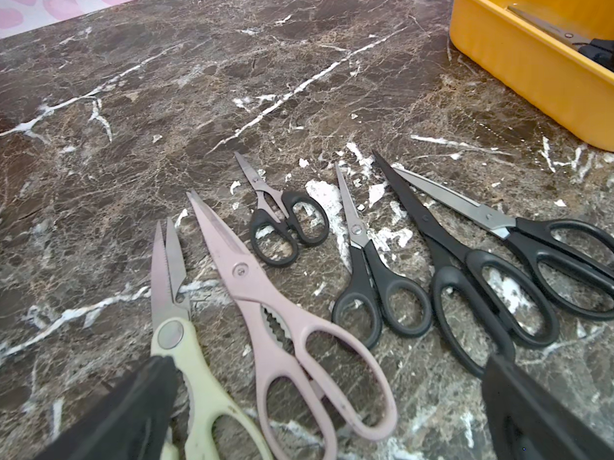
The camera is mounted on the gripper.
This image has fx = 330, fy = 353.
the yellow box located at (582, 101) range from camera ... 27 cm
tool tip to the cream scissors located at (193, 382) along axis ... 6 cm
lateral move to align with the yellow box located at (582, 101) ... Right 21 cm
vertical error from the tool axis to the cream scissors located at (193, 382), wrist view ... Down 9 cm
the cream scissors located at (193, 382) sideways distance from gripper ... Left 8 cm
